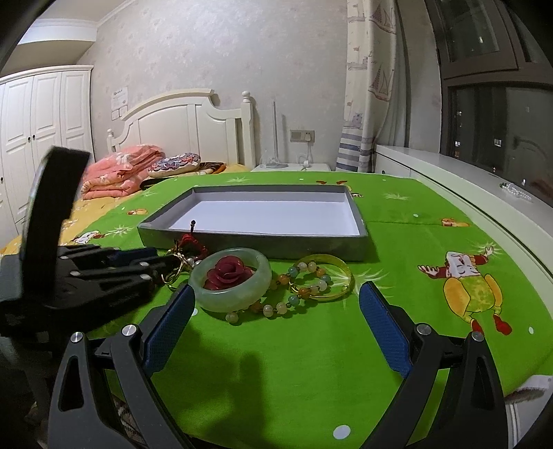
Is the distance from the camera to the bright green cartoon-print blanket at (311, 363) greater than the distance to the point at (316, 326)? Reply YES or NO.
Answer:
NO.
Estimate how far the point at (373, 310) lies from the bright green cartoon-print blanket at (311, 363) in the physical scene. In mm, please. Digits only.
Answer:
65
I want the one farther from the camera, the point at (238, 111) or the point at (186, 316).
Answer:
point at (238, 111)
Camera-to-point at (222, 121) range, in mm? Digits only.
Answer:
1399
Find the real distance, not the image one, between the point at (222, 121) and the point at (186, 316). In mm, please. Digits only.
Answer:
1592
